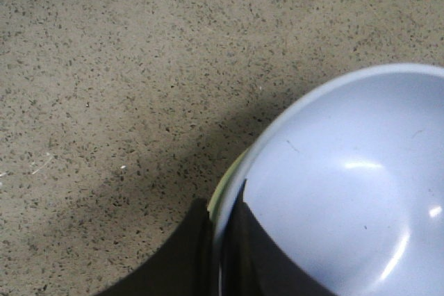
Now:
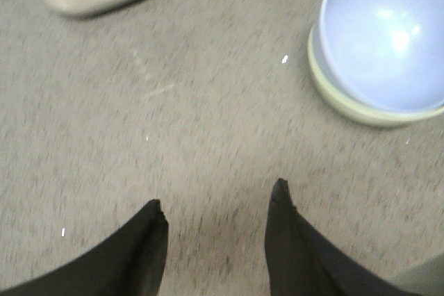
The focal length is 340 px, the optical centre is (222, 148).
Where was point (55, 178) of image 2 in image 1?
out of view
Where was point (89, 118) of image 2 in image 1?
out of view
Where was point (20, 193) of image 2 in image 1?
out of view
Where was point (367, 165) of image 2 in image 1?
out of view
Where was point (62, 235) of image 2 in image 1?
out of view
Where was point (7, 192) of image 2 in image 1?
out of view
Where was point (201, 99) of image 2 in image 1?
out of view
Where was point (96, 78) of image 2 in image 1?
out of view
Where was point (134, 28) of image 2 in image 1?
out of view
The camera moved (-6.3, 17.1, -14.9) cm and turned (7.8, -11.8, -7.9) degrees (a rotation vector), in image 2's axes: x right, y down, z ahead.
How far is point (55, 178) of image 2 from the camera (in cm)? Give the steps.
Match in image 1: out of view, so can't triangulate
Estimated depth ≈ 32.4 cm
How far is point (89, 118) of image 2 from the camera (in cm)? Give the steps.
Match in image 1: out of view, so can't triangulate
Estimated depth ≈ 34.3 cm
